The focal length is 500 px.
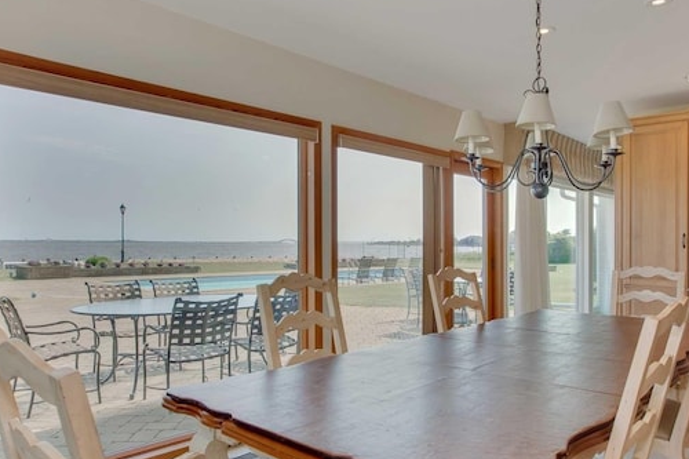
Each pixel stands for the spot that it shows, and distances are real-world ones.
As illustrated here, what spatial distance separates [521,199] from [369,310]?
2185 millimetres

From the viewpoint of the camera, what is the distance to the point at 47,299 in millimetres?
2539

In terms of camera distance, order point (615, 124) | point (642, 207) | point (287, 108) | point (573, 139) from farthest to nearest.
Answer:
point (573, 139) → point (642, 207) → point (287, 108) → point (615, 124)

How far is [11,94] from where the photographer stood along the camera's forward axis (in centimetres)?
238

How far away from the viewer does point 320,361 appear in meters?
1.88

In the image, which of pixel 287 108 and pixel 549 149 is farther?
pixel 287 108

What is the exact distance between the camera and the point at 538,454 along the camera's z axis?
1015 millimetres

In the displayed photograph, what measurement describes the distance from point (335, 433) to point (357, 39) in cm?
253

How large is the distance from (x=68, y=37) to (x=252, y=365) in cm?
224

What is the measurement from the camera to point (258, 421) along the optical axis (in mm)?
1245

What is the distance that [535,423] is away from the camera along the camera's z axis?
1192 millimetres

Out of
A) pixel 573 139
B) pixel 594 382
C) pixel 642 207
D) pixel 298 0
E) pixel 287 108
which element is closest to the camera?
pixel 594 382

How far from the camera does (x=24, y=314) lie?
2466 millimetres

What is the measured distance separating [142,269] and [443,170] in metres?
2.79

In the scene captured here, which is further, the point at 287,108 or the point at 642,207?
the point at 642,207

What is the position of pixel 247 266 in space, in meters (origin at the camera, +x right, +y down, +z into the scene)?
(-0.65, 0.25, 3.37)

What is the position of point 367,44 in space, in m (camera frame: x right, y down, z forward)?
(0.15, -1.16, 3.16)

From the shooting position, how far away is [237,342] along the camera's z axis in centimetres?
339

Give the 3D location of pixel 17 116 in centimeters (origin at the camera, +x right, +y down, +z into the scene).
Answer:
(-153, -53, 240)

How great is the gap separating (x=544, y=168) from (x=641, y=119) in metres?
2.51

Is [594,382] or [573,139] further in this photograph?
[573,139]

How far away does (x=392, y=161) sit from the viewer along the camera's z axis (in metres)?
4.21

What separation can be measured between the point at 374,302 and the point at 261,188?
1416 mm
